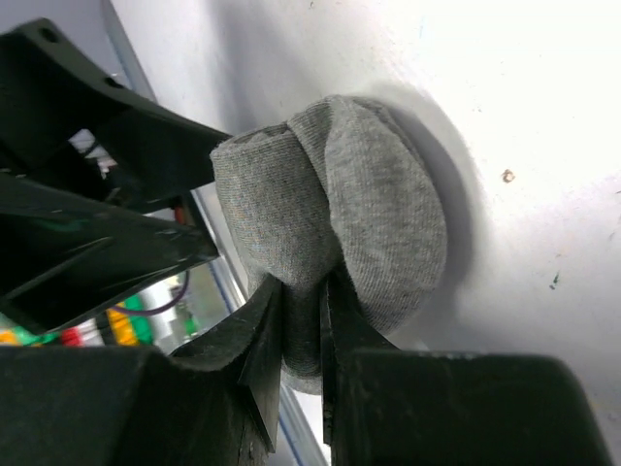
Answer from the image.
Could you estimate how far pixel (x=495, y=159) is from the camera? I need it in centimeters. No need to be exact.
Roughly 8cm.

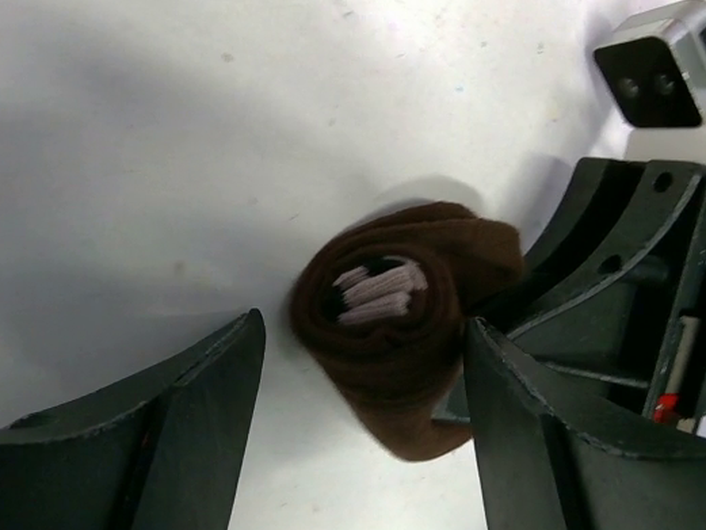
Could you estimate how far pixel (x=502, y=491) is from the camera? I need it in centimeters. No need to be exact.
Roughly 10cm.

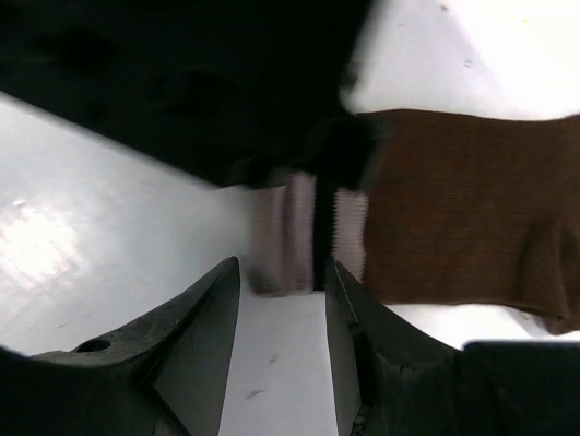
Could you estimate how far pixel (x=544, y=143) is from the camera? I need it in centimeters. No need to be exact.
Roughly 19cm.

